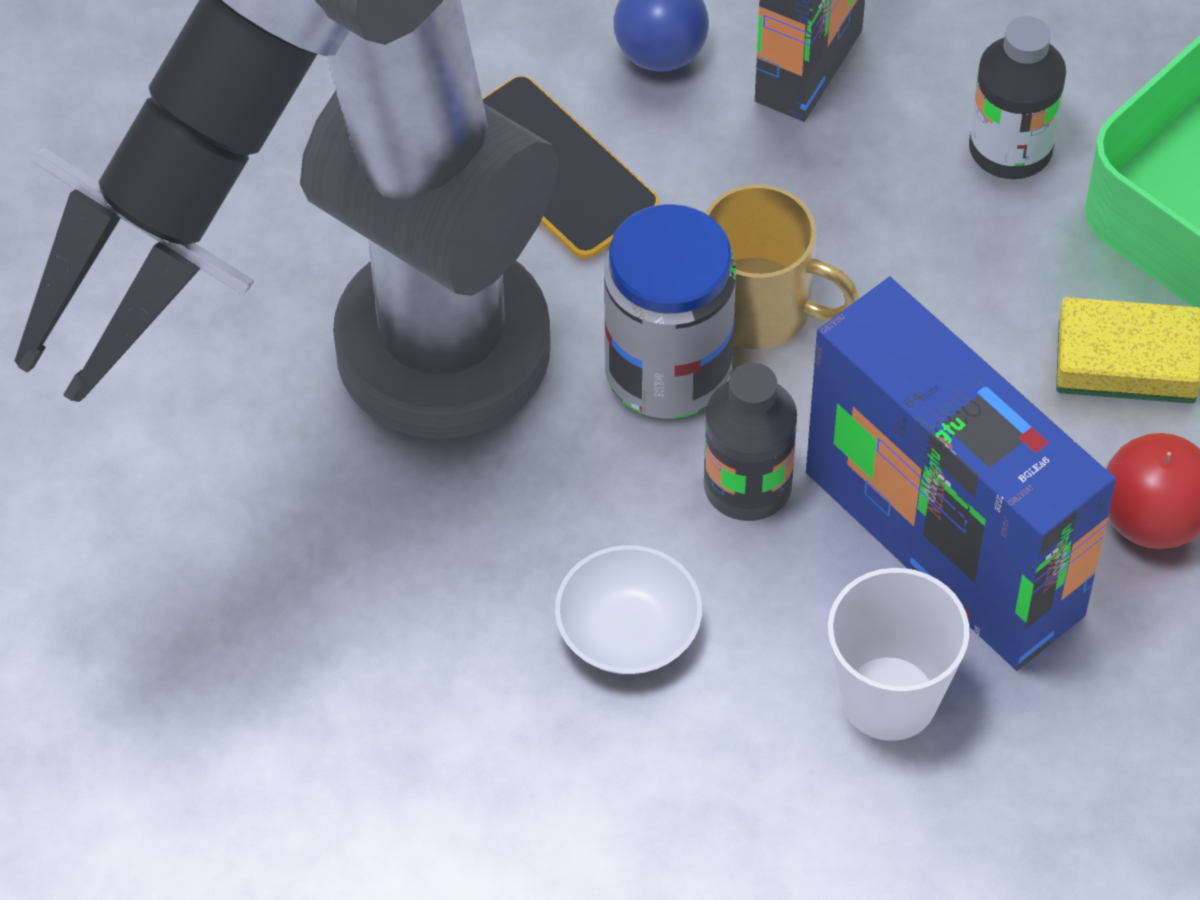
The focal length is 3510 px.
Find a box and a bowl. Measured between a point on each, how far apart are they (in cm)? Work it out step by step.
Box: pixel (956, 471), depth ≈ 210.7 cm
Bowl: pixel (628, 609), depth ≈ 222.8 cm
Gap in the image plane ≈ 21.5 cm
Depth gap = 222.8 - 210.7 = 12.1 cm
Total distance = √(gap in the image plane² + depth gap²) = √(21.5² + 12.1²) = 24.7 cm
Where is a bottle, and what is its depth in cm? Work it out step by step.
Position in the image: (1017, 101)
Edge pixels: (976, 91), (1060, 104)
Apparent size = √((1060 - 976)² + (104 - 91)²) = 85 px
Physical size ≈ 5.7 cm
Depth = focal length × physical size / apparent size = 3510 × 5.7 / 85 = 235.4 cm
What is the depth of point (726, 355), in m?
2.280
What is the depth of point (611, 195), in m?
2.397
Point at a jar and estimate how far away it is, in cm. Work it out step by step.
Position in the image: (668, 310)
Edge pixels: (604, 311), (733, 311)
Apparent size = 733 - 604 = 129 px
Physical size ≈ 8.2 cm
Depth = focal length × physical size / apparent size = 3510 × 8.2 / 129 = 223.1 cm
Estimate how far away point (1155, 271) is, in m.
2.359
